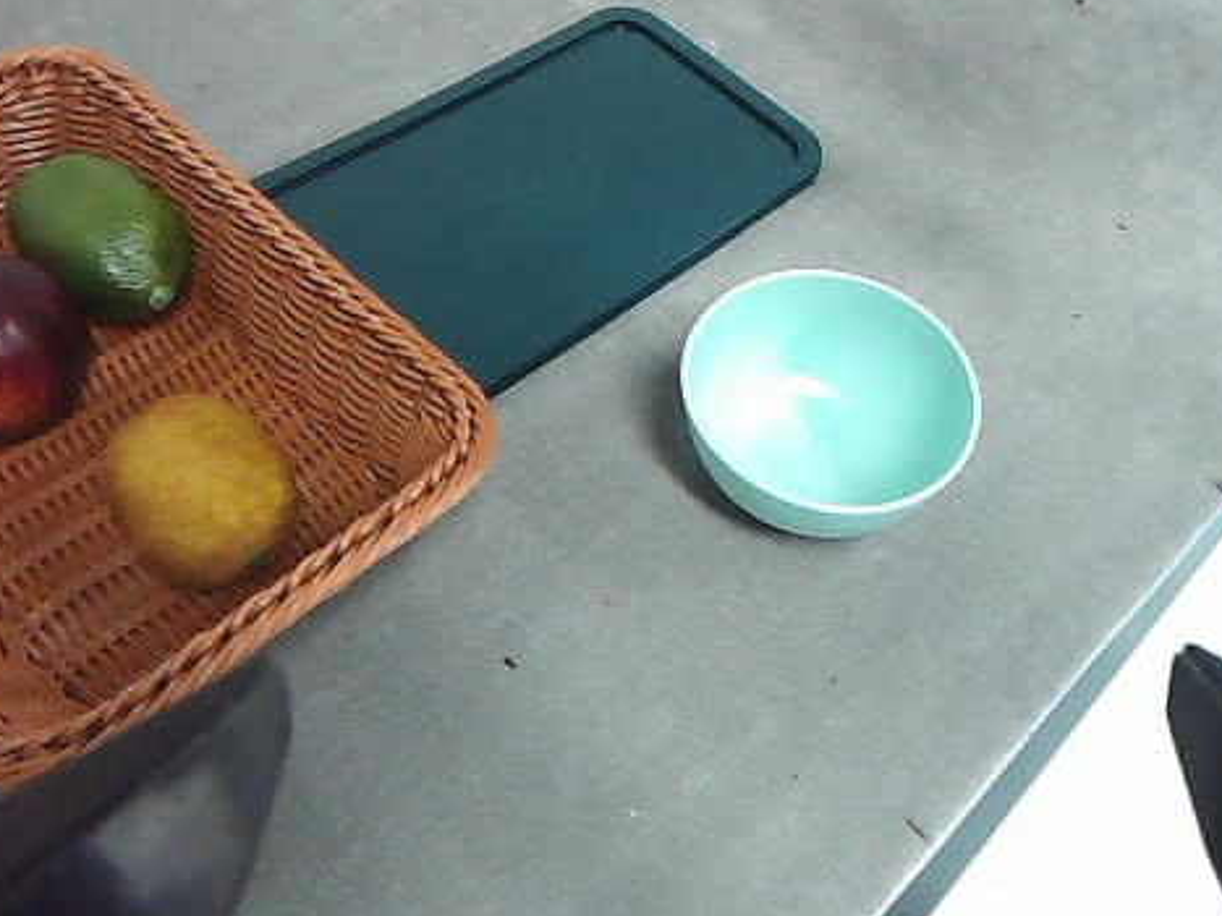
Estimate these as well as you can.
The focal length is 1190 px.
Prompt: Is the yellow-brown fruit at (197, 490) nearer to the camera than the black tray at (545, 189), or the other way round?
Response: the yellow-brown fruit

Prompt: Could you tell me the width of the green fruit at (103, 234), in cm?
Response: 5.1 centimeters

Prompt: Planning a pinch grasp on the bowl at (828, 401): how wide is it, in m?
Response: 0.118 meters

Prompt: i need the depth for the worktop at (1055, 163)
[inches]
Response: 25.5 inches

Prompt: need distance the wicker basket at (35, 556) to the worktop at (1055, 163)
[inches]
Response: 20.2 inches

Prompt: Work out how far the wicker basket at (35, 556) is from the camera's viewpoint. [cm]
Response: 42.7 centimeters

